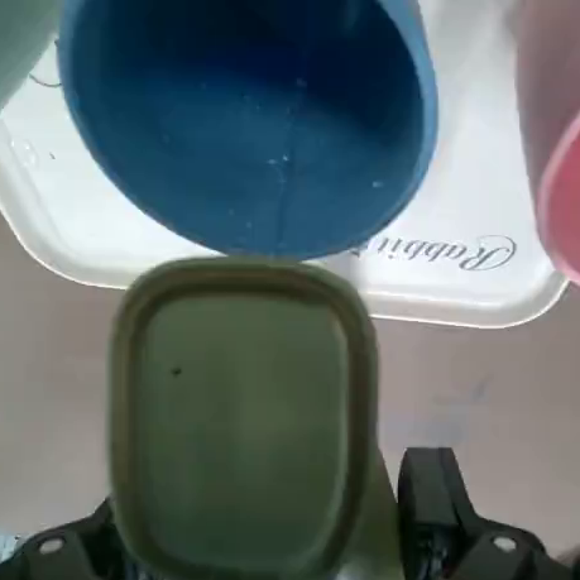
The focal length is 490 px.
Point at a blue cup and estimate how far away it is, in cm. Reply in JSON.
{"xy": [245, 137], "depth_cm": 15.3}
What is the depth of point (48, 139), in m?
0.23
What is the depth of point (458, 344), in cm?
33.2
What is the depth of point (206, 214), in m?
0.13
